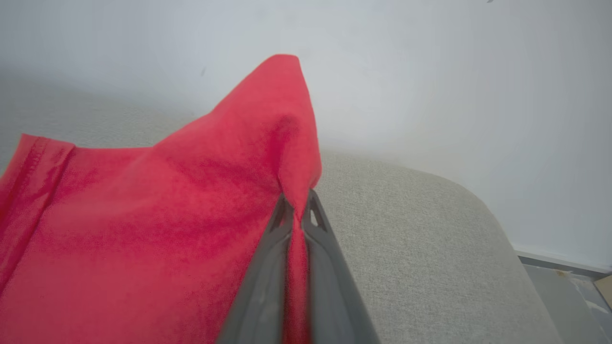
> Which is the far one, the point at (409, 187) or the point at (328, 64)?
the point at (328, 64)
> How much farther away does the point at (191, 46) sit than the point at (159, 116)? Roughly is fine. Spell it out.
seven centimetres
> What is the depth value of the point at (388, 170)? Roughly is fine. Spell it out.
thirty-three centimetres
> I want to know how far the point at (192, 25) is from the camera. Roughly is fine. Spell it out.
thirty-five centimetres
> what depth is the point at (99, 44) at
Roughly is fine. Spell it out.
thirty-seven centimetres
